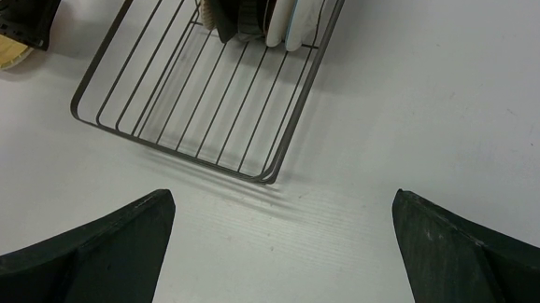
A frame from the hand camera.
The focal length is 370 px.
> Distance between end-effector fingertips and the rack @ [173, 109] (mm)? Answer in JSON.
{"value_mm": 400}
